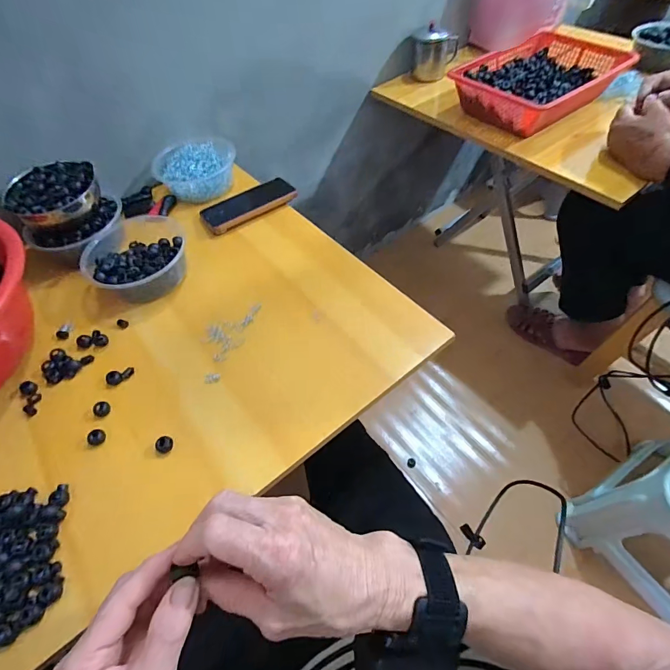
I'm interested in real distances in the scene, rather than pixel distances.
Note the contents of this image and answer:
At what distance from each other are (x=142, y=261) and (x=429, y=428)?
720mm

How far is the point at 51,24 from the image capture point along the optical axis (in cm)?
55.7

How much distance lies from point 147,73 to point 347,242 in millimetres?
643

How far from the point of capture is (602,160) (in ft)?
2.240

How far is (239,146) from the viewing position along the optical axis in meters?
0.829

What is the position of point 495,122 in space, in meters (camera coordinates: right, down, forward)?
(0.310, -0.410, 0.751)

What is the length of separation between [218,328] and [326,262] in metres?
0.184

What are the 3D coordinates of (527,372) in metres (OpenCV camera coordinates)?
(0.510, 0.100, 1.033)

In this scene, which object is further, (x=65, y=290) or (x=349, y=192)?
(x=349, y=192)

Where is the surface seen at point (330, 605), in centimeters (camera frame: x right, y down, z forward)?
(-0.3, 15.5, 22.3)

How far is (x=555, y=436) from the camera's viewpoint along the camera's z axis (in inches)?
36.59

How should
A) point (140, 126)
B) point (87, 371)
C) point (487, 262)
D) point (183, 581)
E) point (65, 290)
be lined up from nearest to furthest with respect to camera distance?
point (183, 581), point (87, 371), point (65, 290), point (140, 126), point (487, 262)

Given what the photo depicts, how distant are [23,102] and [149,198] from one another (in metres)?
0.207

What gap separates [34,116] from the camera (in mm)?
596

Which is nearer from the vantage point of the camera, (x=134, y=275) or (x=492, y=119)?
(x=134, y=275)

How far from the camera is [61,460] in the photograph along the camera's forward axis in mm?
427

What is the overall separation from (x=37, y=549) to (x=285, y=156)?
0.830 meters

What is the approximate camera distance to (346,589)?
0.229 m

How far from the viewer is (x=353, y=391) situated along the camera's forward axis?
1.499 feet

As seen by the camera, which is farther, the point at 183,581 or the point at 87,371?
the point at 87,371

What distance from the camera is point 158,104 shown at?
714 mm

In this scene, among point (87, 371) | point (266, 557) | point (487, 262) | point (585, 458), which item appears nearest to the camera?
point (266, 557)

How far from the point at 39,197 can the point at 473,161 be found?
126.7cm
